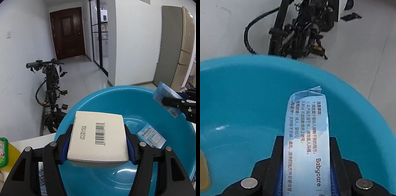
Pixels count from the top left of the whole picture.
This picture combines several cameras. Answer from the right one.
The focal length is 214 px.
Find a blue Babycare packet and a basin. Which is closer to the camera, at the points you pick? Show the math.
Blue Babycare packet: at (306, 158), depth ≈ 9.7 cm
Basin: at (242, 78), depth ≈ 28.2 cm
Compare the depths: 9.7 < 28.2
Closer to the camera: blue Babycare packet
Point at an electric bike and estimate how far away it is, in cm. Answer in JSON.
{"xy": [301, 20], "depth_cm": 128.6}
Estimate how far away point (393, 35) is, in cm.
209.3
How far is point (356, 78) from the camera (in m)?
1.56
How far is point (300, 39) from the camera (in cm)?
131.9
